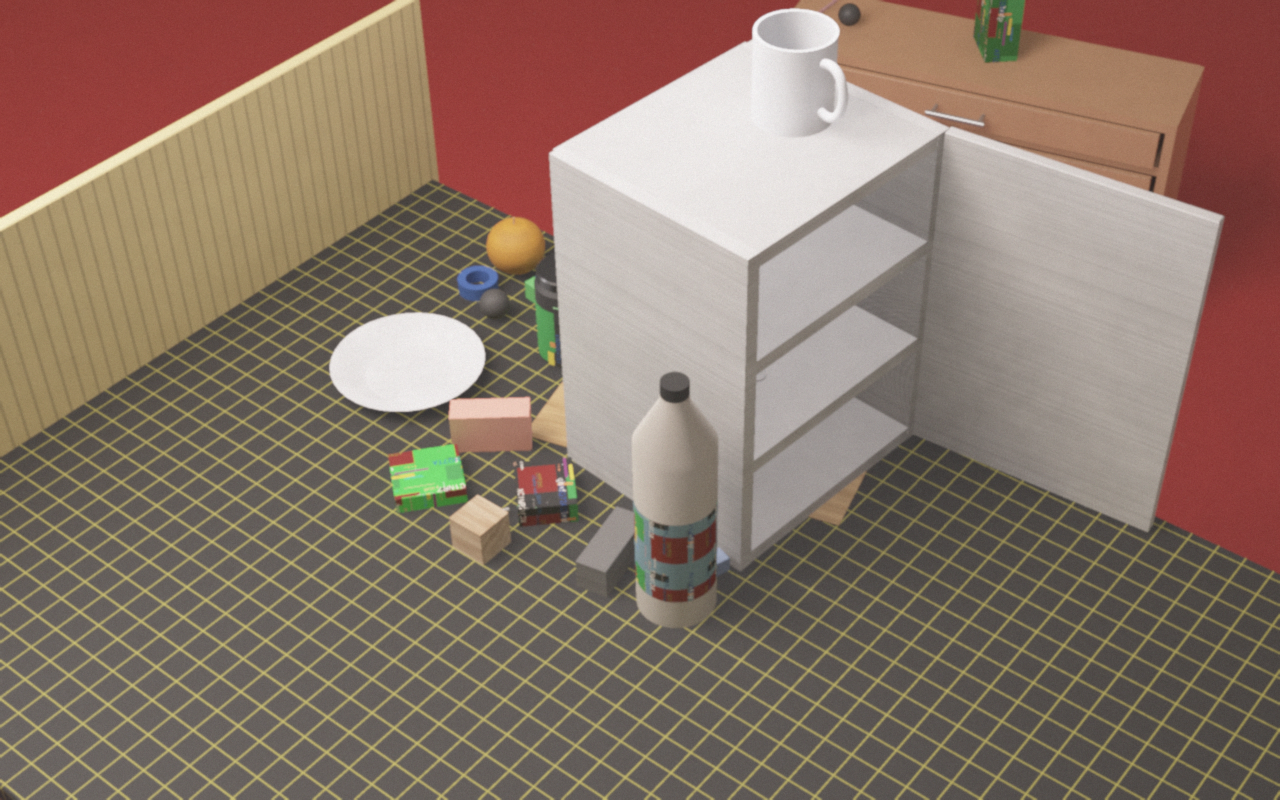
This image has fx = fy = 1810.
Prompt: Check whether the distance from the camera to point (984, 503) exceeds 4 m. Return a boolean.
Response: False

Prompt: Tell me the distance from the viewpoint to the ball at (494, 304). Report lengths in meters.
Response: 2.34 m.

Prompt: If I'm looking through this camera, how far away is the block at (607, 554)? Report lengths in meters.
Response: 1.98 m.

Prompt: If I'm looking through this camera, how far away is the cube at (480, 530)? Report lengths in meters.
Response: 2.00 m.

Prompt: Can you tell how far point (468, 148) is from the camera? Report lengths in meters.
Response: 3.94 m.

